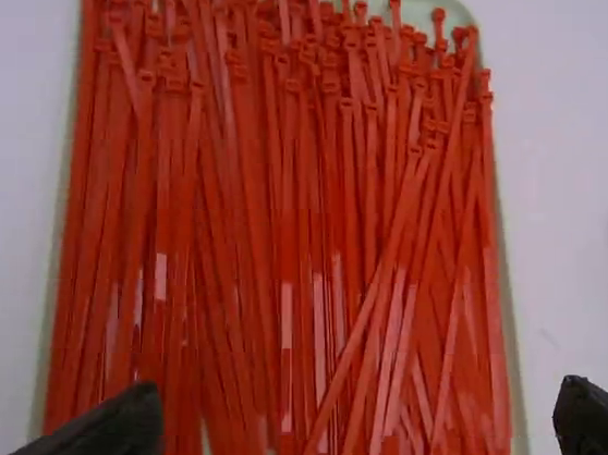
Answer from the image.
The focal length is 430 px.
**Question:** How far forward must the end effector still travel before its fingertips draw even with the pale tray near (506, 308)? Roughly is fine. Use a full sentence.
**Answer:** To be level with the pale tray near (506, 308), the gripper must still advance 17 cm.

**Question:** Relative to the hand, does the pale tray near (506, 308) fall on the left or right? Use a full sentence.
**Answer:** To bring the tool in line with the pale tray near (506, 308), nudge it right.

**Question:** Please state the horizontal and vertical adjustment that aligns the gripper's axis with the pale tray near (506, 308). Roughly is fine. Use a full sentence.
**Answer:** In the gripper's own frame, pointing the fingers straight at the pale tray near (506, 308) calls for a shift of 10 cm to the right and 9 cm down.

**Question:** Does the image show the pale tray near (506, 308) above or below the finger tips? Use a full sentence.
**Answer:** The pale tray near (506, 308) appears above the finger tips in the image.

